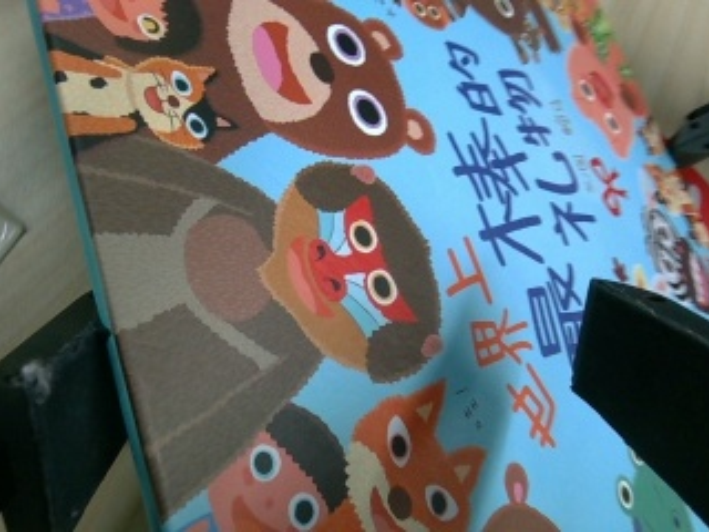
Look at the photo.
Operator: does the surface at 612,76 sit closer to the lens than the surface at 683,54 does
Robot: yes
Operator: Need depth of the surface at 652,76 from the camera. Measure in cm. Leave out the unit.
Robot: 32.4
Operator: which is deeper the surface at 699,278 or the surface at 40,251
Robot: surface at 699,278
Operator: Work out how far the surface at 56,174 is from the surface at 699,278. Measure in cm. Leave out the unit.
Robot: 24.4
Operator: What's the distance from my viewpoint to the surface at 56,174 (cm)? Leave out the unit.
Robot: 13.4
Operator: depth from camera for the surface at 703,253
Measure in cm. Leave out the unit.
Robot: 21.9
